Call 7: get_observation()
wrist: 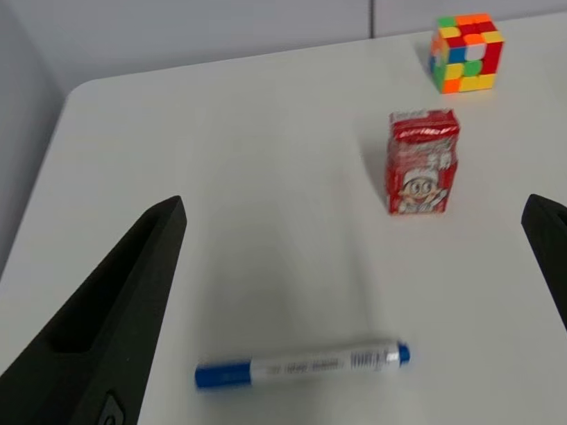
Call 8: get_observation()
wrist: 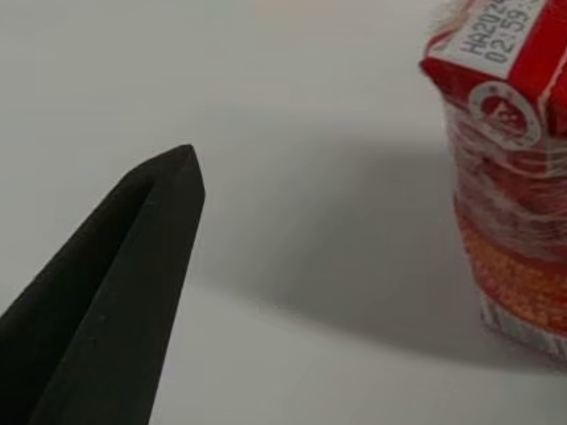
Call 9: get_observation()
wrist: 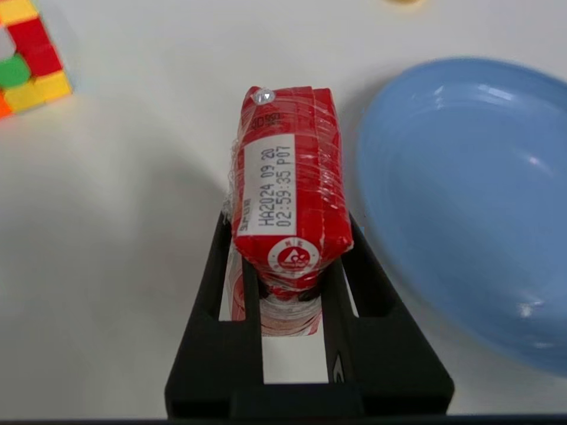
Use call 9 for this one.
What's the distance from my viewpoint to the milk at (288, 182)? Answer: 9.0 cm.
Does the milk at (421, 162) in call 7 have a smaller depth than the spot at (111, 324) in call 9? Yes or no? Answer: No.
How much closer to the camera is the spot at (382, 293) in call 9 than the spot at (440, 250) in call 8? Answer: 11.2 cm.
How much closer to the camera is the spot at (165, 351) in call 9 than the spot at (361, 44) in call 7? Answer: 37.5 cm.
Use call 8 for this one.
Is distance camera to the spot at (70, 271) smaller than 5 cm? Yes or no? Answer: No.
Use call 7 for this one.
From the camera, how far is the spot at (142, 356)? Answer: 9.2 cm.
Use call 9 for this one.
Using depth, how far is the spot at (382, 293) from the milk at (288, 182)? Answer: 3.3 cm.
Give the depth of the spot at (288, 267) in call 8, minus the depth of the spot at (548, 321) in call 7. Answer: -8.6 cm.
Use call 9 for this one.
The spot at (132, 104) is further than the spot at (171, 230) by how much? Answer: 3.7 cm.
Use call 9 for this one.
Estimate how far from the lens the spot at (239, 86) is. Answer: 26.3 cm.
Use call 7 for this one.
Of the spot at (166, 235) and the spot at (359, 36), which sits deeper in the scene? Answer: The spot at (359, 36).
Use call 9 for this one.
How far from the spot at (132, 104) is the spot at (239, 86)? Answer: 7.3 cm.
